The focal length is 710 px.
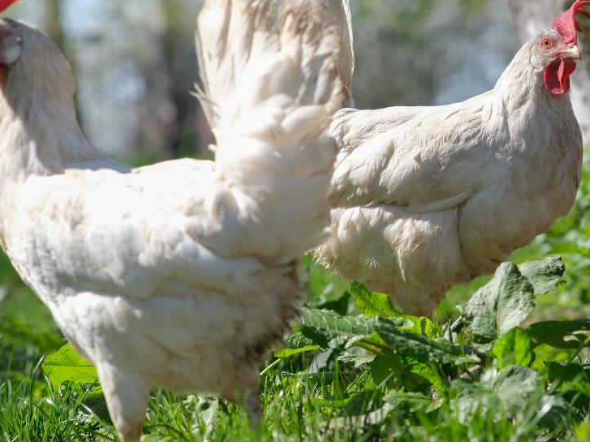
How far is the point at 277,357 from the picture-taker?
9.46ft

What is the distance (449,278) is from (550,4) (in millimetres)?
2252

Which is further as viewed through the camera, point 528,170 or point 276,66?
point 528,170

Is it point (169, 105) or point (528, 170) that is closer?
point (528, 170)

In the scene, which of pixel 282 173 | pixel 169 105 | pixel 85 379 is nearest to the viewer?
pixel 282 173

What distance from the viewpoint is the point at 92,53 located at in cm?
1456

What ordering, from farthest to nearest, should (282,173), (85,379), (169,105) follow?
(169,105)
(85,379)
(282,173)

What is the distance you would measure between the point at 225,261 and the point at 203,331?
234 millimetres

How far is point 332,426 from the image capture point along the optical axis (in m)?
2.42

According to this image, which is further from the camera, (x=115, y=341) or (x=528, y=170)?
(x=528, y=170)

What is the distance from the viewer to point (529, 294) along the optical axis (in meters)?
2.35

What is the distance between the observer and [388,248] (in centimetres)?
328

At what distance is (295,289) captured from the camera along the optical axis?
2389 millimetres

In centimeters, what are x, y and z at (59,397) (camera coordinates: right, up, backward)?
(-90, -68, -280)

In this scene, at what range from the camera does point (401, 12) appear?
14.4 meters

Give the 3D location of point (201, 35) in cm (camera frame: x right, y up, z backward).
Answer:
(-32, 64, -245)

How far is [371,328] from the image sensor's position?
8.41 ft

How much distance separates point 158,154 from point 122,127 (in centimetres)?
258

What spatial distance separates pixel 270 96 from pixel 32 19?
1969 cm

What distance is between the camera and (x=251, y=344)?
2331 mm

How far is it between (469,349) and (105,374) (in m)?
1.25

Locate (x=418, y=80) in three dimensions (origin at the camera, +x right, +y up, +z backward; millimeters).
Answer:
(2314, 2631, -13204)

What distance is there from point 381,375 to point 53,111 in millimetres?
1509
